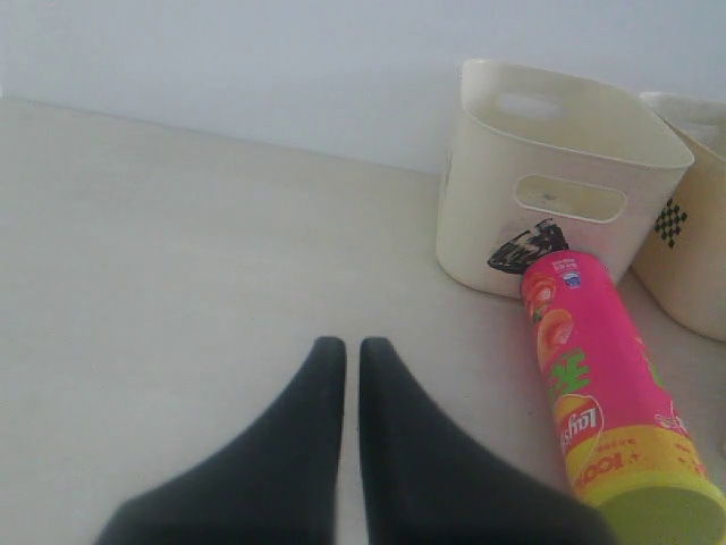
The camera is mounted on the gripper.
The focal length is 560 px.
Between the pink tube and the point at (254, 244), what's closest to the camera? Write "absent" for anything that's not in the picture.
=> The pink tube
